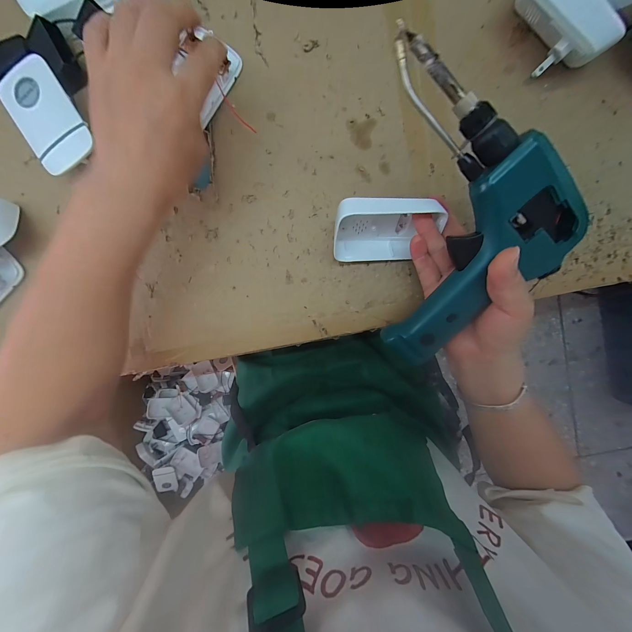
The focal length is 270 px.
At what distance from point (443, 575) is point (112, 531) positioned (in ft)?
0.720

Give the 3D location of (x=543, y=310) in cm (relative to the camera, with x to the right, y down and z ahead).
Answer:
(84.1, -2.1, 99.3)

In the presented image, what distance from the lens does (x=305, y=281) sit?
0.924 ft

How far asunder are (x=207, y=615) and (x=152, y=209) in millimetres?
263

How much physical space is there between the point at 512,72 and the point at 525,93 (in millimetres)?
24

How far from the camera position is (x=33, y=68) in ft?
0.790

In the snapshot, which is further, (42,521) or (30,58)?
(30,58)

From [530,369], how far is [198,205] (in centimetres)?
130.3

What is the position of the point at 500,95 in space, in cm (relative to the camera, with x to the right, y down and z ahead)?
(18.7, -22.4, 27.2)

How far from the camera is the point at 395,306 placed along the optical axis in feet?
0.924

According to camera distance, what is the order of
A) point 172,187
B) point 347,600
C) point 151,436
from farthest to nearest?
point 151,436 > point 172,187 > point 347,600

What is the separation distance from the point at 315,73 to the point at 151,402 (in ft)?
2.875

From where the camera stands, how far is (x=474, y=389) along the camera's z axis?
0.256 metres

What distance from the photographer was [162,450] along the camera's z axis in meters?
0.813

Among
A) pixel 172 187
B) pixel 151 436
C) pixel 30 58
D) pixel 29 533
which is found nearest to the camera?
pixel 29 533

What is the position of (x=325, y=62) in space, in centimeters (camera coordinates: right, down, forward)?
(0.9, -25.0, 26.5)

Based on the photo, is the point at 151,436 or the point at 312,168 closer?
the point at 312,168

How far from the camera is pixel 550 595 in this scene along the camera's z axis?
0.578 feet

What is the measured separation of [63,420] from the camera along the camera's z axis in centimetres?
18.9

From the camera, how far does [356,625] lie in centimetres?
15.1

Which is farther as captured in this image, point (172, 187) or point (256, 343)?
point (256, 343)

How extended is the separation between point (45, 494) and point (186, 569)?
99 mm

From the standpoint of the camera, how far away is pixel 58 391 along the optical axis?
18.7 cm
